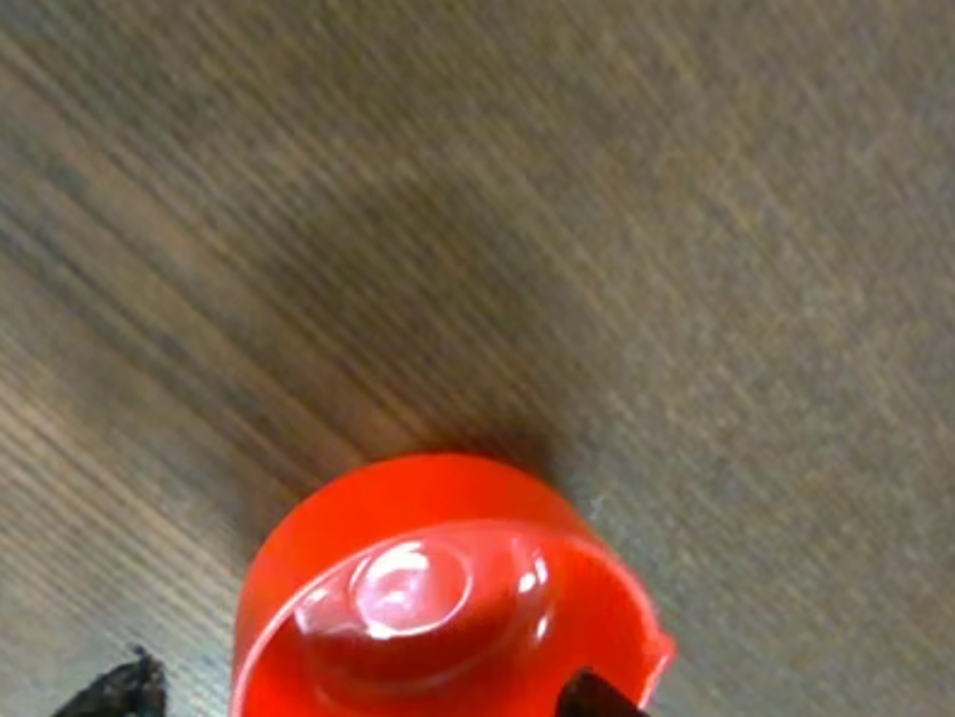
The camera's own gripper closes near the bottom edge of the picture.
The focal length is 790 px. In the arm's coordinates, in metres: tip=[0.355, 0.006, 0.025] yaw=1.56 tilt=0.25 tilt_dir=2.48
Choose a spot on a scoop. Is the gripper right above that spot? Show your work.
Scoop: at (437, 590)
Where the gripper would land: (336, 597)
Error right in the picture ~ 0.016 m
Error up in the picture ~ 0.000 m
Picture right, in the arm's axes = (cos(yaw), sin(yaw)) = (cos(1.56), sin(1.56)) = (0.011, 1.000)
Picture up, in the arm's axes = (-sin(yaw), cos(yaw)) = (-1.000, 0.011)
Move = error right * picture right + error up * picture up = 0.016 * (0.011, 1.000) + 0.000 * (-1.000, 0.011) = (0.000, 0.016) m
Goal = tip + move = (0.355, 0.006) + (0.000, 0.016) = (0.355, 0.022) m
Distance to move = sqrt(0.000**2 + 0.016**2) = 0.016 m
Lined up (within 0.02 m)? 0.016 < 0.02, so yes
